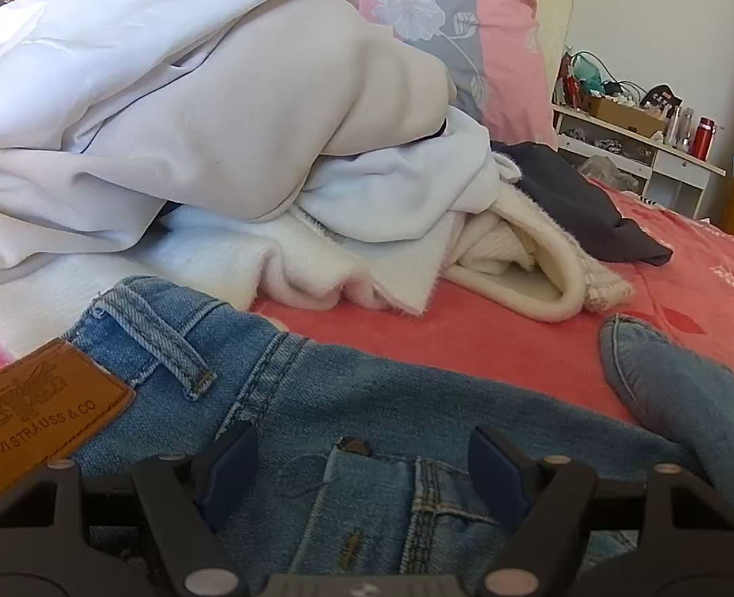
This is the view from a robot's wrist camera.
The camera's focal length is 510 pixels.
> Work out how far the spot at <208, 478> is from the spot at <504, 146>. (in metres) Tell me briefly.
Just about 0.606 metres.
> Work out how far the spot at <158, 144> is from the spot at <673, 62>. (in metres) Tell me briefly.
Just about 2.654 metres.
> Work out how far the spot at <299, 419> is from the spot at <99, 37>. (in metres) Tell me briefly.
Just about 0.215 metres.
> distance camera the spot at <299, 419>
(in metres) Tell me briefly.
The camera is 0.147 metres from the spot at <299, 419>.
